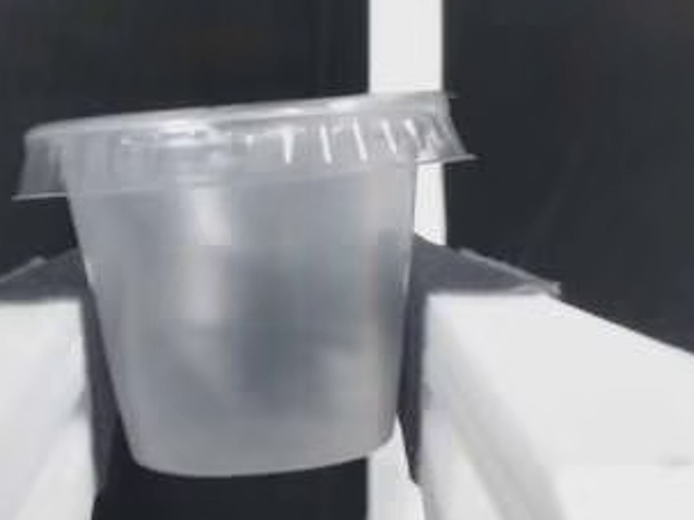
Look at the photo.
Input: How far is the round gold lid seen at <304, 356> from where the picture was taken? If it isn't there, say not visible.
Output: not visible
